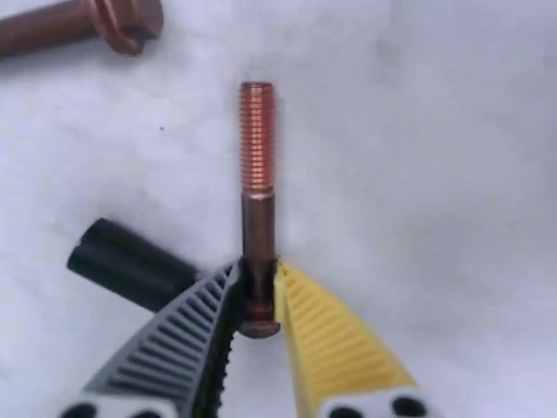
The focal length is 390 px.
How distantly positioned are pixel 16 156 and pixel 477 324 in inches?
6.21

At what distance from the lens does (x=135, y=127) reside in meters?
0.114

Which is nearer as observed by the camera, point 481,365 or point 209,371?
point 209,371

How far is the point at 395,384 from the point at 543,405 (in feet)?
0.348

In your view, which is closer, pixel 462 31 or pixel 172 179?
pixel 462 31

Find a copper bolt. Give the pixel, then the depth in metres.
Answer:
(258,174), 0.110 metres

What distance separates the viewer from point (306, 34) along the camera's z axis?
10.1 cm

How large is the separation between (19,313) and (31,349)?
0.016 m

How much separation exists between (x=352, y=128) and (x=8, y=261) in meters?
0.124

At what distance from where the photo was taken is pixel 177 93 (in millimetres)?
110

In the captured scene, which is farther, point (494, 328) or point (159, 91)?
point (494, 328)

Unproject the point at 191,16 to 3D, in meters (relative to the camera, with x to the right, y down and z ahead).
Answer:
(-0.023, -0.050, 0.102)

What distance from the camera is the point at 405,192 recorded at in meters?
0.117

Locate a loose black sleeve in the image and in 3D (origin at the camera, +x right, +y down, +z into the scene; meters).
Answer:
(130, 266), at (-0.043, 0.016, 0.115)

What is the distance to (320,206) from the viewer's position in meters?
0.120

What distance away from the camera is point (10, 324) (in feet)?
0.479

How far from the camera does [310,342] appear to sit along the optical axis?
9.3cm

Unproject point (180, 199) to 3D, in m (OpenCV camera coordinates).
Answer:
(-0.031, -0.003, 0.122)

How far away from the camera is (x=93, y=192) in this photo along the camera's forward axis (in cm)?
12.3
